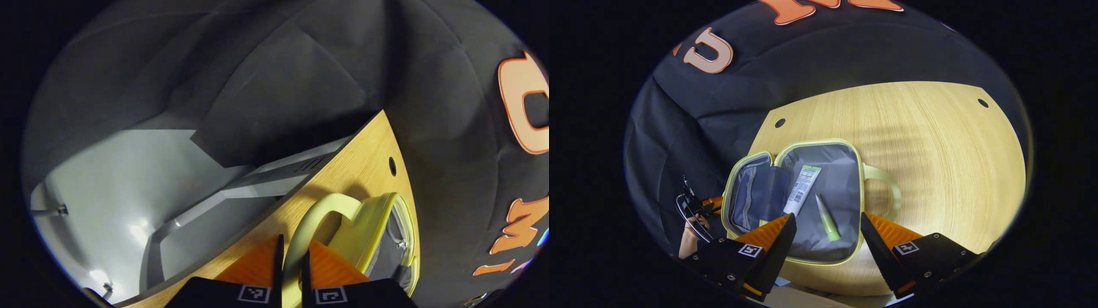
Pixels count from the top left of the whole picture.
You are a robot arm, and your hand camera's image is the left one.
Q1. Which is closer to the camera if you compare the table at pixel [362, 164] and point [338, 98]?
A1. table at pixel [362, 164]

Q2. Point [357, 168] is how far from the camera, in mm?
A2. 260

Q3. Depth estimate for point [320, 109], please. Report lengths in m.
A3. 0.55

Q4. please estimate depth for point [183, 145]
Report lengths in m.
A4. 0.86

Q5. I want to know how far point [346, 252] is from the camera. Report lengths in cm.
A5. 14

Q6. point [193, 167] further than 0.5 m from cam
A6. Yes

